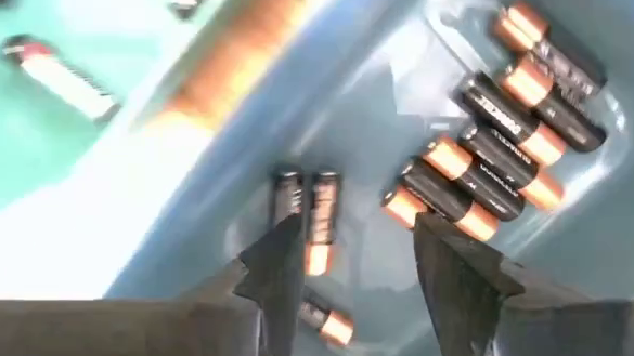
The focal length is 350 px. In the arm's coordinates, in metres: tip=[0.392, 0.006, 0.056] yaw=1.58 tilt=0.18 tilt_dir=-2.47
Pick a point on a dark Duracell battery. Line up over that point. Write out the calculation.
Dark Duracell battery: at (525, 81)
Spot straight below the gripper: (359, 188)
Error right in the picture ≈ 0.061 m
Error up in the picture ≈ 0.046 m
Picture right, in the arm's axes = (cos(yaw), sin(yaw)) = (cos(1.58), sin(1.58)) = (-0.009, 1.000)
Picture up, in the arm's axes = (-sin(yaw), cos(yaw)) = (-1.000, -0.009)
Move = error right * picture right + error up * picture up = 0.061 * (-0.009, 1.000) + 0.046 * (-1.000, -0.009) = (-0.047, 0.061) m
Goal = tip + move = (0.392, 0.006) + (-0.047, 0.061) = (0.345, 0.067) m
Length of the move = sqrt((-0.047)^2 + 0.061^2) = 0.077 m
Lined up before the move (within 0.02 m)? 0.077 >= 0.02, so no
